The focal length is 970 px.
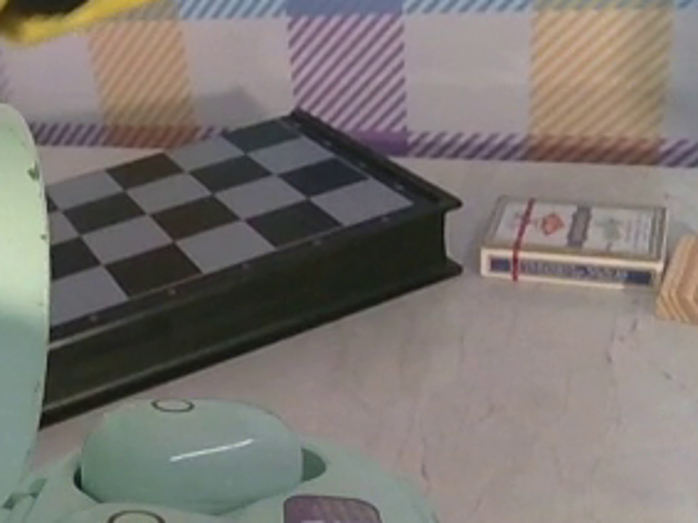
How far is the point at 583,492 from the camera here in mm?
386

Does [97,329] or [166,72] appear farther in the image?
[166,72]

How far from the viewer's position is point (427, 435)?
1.380 ft

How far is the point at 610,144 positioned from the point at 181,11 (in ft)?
1.10

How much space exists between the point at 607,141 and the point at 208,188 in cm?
30.7

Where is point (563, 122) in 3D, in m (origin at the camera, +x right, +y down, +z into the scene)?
(0.148, -0.097, 0.716)

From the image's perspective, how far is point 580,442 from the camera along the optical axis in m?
0.41

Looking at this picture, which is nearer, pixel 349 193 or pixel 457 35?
pixel 349 193

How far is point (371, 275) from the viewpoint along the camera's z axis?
50.9 centimetres

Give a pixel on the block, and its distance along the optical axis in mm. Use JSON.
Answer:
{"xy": [696, 280], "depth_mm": 490}

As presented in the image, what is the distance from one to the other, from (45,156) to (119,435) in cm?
69.2

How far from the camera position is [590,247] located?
0.51 meters

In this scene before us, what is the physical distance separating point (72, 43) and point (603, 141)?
16.76 inches

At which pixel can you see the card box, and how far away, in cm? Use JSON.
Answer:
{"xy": [573, 238], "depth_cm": 52.4}

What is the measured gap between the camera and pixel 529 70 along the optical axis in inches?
27.76

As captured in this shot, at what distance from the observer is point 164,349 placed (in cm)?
45.8

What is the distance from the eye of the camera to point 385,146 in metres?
0.76

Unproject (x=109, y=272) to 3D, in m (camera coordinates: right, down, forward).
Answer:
(-0.121, 0.005, 0.479)
